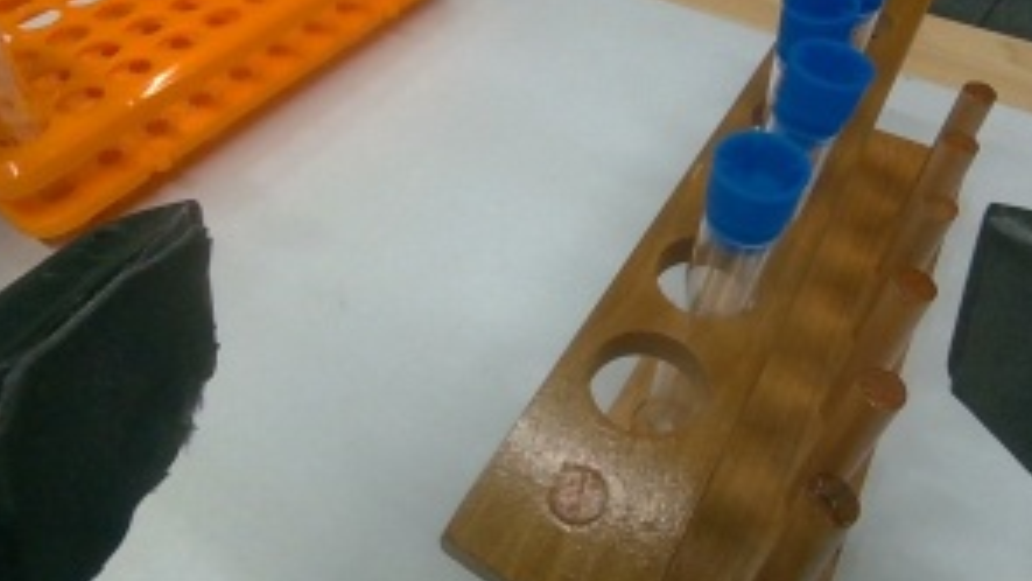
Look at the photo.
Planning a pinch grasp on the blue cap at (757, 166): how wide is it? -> around 1.4 cm
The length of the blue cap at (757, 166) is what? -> around 2.0 cm
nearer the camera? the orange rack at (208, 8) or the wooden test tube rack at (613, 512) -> the wooden test tube rack
